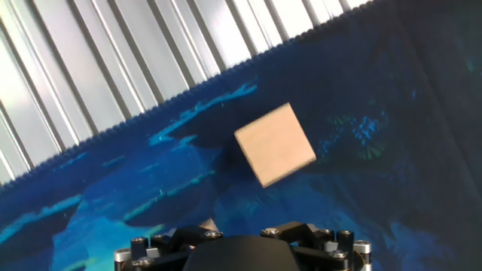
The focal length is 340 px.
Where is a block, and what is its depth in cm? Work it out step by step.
Position in the image: (272, 139)
Endpoints: (260, 118), (290, 173)
Size in pixels = √((290 − 260)² + (173 − 118)²) = 63 px
True size ≈ 6.2 cm
Depth = focal length × true size / size in pixels = 340 × 6.2 / 63 = 33.5 cm
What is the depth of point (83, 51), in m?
0.382
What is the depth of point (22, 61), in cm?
37.8
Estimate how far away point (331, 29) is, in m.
0.400
